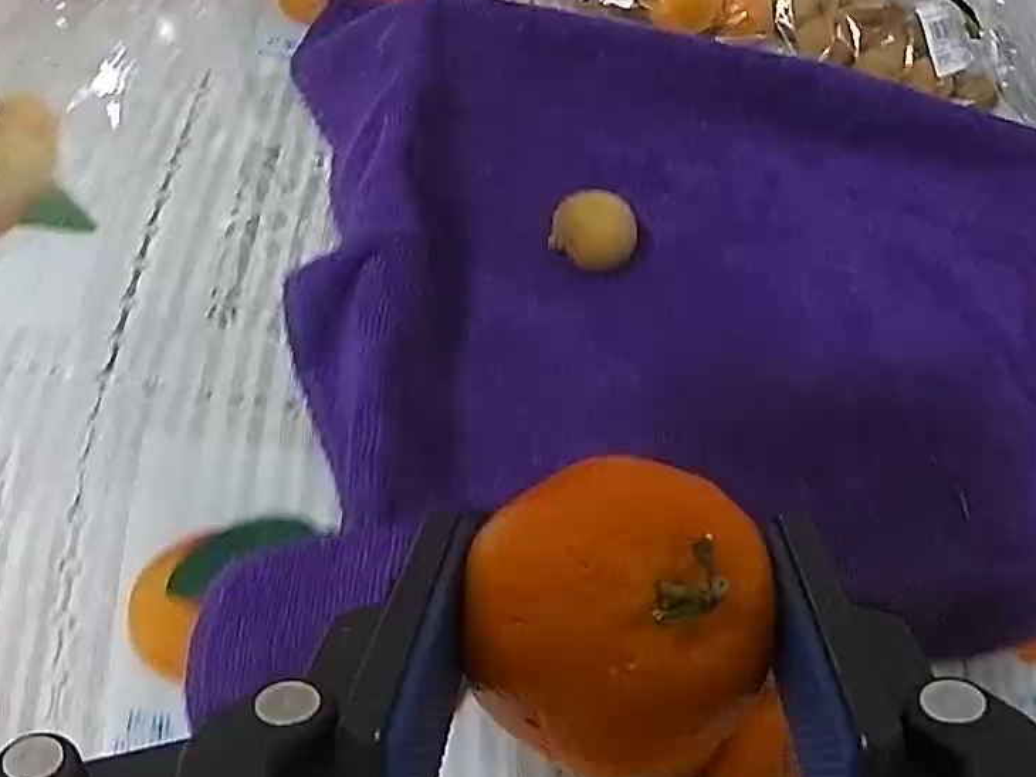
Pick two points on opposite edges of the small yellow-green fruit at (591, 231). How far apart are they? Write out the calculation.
True span ≈ 2.7 cm
Edges: (549, 231), (639, 231)
Span in pixels = 639 − 549 = 90 px
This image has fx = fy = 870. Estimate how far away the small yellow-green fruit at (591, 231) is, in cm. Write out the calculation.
Distance from the camera = focal length × true span / span in pixels = 870 × 2.7 / 90 = 26.1 cm
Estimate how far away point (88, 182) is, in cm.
23.8
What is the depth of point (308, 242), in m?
0.252
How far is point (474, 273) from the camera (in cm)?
25.8
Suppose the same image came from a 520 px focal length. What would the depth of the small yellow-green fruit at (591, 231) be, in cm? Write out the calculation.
Distance from the camera = focal length × true span / span in pixels = 520 × 2.7 / 90 = 15.6 cm
